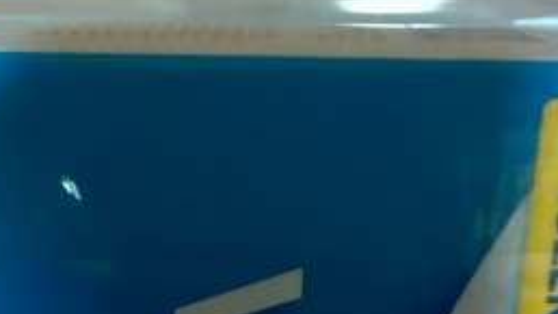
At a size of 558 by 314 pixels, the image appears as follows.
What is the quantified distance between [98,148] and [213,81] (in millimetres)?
11

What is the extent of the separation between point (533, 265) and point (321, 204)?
0.018 meters

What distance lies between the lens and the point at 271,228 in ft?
0.194

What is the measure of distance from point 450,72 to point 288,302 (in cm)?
2.3

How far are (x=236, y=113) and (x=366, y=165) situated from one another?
1.1 centimetres

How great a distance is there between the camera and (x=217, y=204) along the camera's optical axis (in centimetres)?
5.9

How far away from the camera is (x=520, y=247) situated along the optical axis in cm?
6.1

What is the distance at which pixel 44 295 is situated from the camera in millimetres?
60

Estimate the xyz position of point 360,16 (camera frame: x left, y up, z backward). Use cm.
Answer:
(-2.1, 3.7, -19.6)

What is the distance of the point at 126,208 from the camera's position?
0.192 ft

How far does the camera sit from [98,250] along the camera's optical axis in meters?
0.059

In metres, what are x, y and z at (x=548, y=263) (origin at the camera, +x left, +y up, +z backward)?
(-0.022, -0.009, -0.061)

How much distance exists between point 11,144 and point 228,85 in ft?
0.062

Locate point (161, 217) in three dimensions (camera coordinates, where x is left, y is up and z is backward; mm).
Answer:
(10, -5, -59)

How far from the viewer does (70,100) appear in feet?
0.185

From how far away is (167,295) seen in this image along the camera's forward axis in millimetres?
60

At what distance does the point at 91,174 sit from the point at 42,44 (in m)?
0.012

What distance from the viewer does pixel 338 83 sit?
5.7 centimetres
